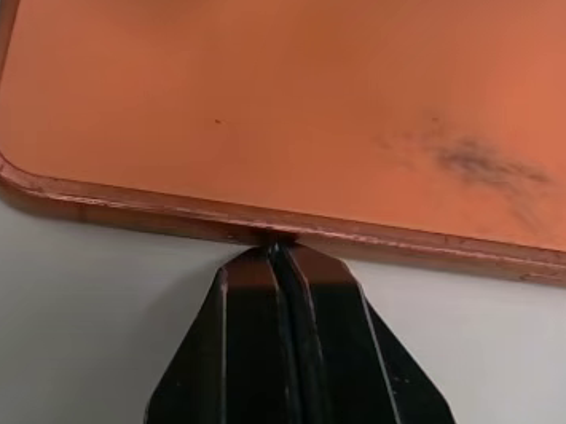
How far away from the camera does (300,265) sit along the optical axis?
0.266 feet

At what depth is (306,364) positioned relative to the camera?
0.213 feet

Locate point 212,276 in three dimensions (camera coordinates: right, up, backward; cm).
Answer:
(-1.1, -1.0, -10.0)

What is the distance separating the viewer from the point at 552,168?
120 millimetres

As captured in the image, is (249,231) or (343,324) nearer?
(343,324)

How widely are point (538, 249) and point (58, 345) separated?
0.081 metres

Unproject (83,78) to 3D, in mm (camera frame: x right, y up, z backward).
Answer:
(-33, 22, -102)

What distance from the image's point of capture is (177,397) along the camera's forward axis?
62mm

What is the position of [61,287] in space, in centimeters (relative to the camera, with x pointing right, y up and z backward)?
(-3.4, -1.2, -9.5)

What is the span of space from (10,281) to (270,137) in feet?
0.157

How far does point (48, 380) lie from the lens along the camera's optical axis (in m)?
0.088

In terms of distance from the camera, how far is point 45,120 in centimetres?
9.8

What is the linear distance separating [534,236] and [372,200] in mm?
30

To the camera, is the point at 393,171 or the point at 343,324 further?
the point at 393,171

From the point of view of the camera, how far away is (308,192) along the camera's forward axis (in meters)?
0.104

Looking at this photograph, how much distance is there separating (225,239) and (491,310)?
4.8cm

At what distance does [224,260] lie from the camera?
0.101m

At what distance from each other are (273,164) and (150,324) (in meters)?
0.033

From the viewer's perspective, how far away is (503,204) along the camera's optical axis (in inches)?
4.45

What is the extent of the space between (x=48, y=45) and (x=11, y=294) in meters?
0.041
